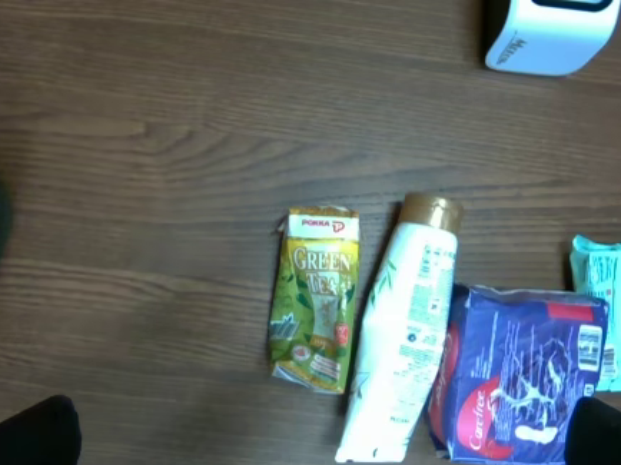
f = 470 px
Input: gripper pushed 49cm where it points... still short of the green packet at [311, 321]?
Output: no
